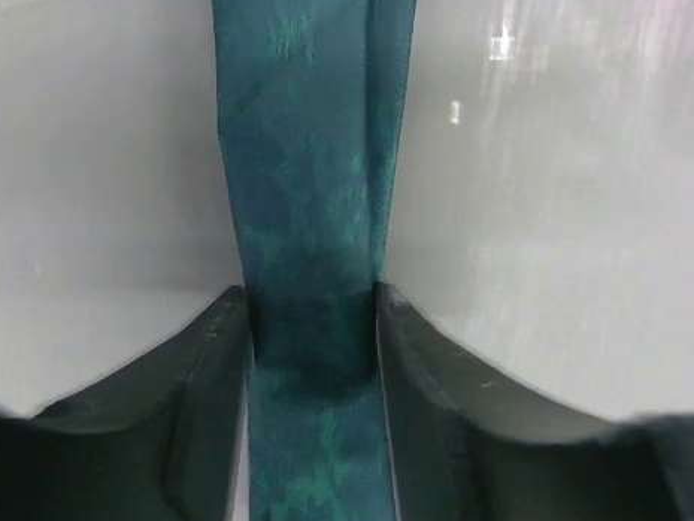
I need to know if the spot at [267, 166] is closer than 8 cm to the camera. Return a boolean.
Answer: false
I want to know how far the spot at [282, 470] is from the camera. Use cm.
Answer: approximately 14.7 cm
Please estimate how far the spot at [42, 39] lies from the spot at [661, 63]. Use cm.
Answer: approximately 13.8 cm
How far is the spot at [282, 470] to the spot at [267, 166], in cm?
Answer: approximately 7.6 cm
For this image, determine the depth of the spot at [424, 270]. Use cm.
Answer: approximately 15.0 cm
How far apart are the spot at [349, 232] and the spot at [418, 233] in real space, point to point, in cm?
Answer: approximately 2.3 cm
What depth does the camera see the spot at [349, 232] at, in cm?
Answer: approximately 13.0 cm
